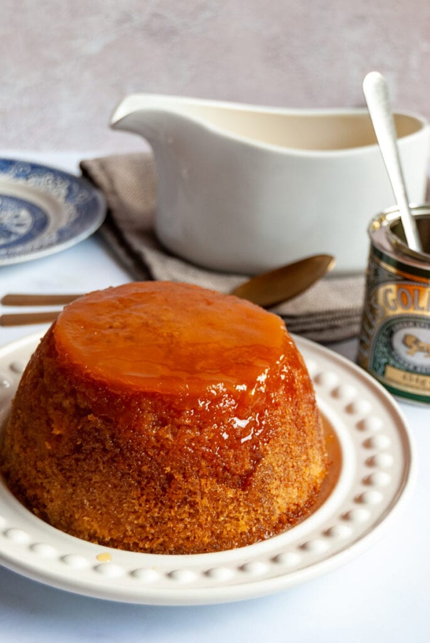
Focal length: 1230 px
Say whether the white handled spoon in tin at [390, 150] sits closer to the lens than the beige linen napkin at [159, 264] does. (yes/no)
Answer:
yes
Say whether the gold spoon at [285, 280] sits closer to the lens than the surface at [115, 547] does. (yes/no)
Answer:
no
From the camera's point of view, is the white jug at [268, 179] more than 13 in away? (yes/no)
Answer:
yes
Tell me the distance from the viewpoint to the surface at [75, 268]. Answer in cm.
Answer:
Somewhere near 82.6 cm.
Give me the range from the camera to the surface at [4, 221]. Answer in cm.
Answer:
86.3 cm or so.
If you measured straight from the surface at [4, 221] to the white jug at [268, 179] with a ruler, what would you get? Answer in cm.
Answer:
Around 20.4 cm, point to point.
